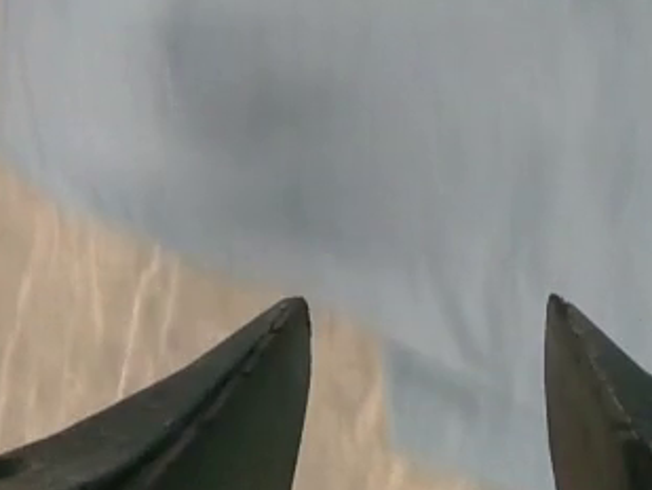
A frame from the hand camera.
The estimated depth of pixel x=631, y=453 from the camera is 7.8 centimetres.
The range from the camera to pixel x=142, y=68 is 48.6 centimetres.
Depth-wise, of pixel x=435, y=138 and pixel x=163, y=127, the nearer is pixel x=435, y=138.
